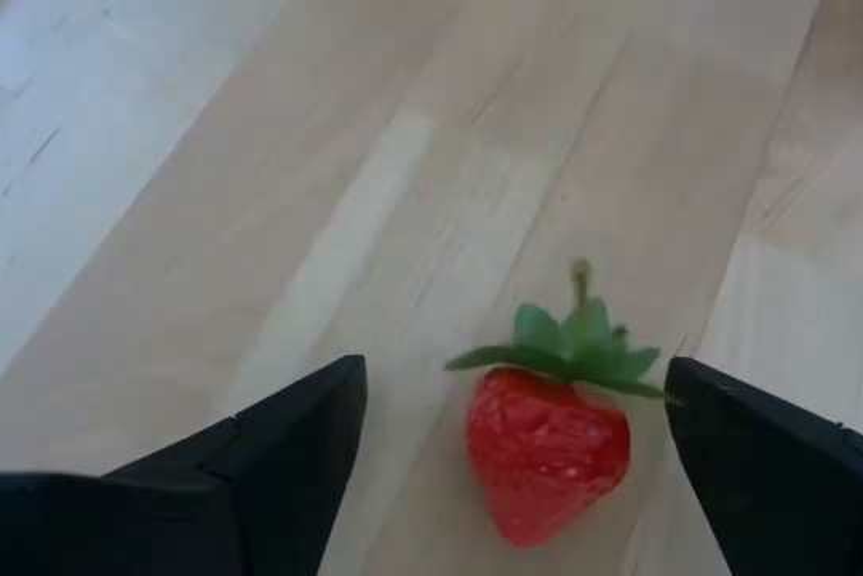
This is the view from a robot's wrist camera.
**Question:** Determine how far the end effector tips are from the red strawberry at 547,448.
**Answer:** About 2.1 cm.

